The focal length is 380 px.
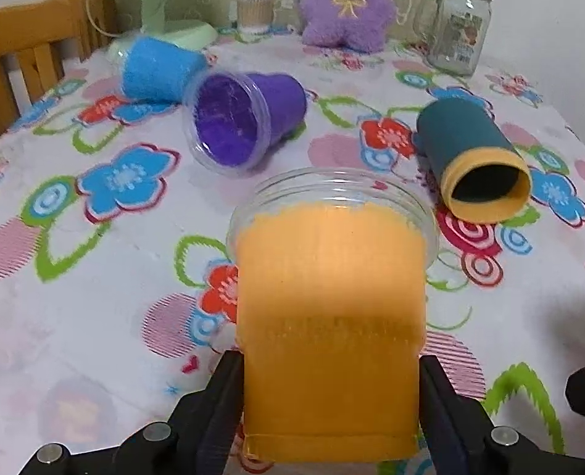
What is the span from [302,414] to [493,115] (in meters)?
0.424

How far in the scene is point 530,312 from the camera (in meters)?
0.199

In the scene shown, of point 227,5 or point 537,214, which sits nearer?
point 537,214

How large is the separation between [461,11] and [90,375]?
21.66 inches

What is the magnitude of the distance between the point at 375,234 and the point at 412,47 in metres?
0.566

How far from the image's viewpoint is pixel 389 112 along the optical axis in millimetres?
364

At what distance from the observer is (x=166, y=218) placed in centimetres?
24.6

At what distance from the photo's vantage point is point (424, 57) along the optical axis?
516 mm

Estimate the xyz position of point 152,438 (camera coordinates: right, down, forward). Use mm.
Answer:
(-32, 43, 71)

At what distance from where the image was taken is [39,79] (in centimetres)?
60.3

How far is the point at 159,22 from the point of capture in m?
0.477

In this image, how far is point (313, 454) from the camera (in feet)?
0.290

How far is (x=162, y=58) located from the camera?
1.069 ft

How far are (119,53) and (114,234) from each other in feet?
0.692

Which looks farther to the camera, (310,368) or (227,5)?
(227,5)

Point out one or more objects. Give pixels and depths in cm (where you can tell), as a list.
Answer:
- glass jar (460,23)
- flowered worktop (46,287): 20.3 cm
- orange cup (330,324): 9.7 cm
- blue cup (159,69): 32.7 cm
- purple cup (245,112)
- teal tube (472,152): 22.4 cm

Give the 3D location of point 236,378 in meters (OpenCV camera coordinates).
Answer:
(-0.016, 0.039, 0.100)
